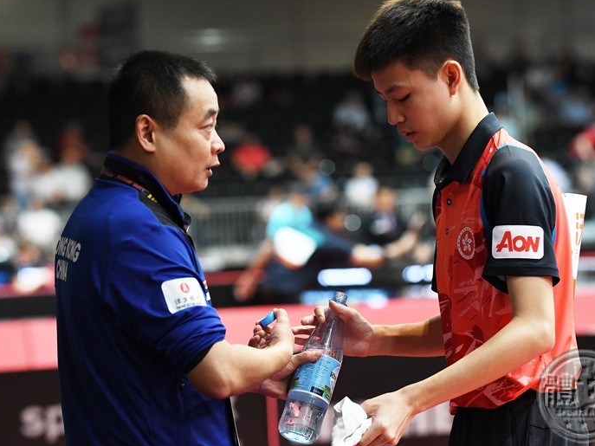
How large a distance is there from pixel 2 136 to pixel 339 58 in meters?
7.69

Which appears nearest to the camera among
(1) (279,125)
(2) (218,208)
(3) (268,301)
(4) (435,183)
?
(4) (435,183)

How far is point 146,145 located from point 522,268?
1038mm

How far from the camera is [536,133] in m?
17.5

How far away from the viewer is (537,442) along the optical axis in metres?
2.39

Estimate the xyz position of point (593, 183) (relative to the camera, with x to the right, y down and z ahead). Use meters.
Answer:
(4.77, -0.64, 14.68)

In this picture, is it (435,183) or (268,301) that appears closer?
(435,183)

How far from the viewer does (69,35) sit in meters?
19.8

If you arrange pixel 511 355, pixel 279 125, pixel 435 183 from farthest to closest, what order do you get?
pixel 279 125, pixel 435 183, pixel 511 355

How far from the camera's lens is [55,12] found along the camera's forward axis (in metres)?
20.0

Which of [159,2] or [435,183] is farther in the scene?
[159,2]

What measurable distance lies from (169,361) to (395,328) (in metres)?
0.88

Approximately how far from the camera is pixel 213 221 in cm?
1382

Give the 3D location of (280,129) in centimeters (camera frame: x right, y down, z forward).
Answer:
(-34, -183, 1781)

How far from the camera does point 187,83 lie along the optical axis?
8.18 ft

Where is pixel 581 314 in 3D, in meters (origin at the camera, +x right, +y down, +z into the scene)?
(2.21, 0.71, 7.09)

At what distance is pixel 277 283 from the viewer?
10126mm

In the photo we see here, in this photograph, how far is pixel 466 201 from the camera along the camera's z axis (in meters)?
2.44

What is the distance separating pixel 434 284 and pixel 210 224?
11231 millimetres

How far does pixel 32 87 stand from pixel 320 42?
21.5 feet

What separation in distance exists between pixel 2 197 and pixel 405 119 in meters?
13.7

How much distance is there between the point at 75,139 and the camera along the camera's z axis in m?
15.5
